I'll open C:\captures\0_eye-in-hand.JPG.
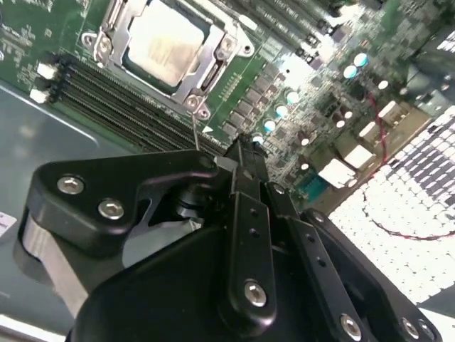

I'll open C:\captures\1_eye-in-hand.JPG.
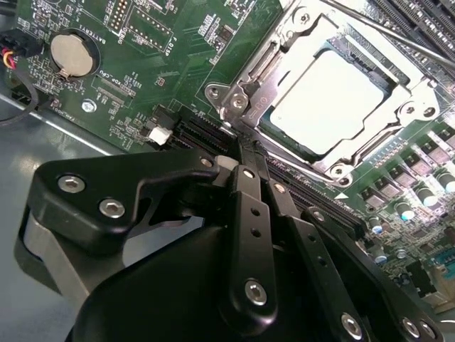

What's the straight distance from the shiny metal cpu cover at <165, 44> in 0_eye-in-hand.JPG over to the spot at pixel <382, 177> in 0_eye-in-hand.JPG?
Approx. 0.169 m

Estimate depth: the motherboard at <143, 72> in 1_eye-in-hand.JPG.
Approx. 0.141 m

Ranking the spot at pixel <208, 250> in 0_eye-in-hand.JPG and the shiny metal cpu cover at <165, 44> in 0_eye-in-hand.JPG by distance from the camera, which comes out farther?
The shiny metal cpu cover at <165, 44> in 0_eye-in-hand.JPG

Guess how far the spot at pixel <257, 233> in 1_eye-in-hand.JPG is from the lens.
Approx. 0.084 m

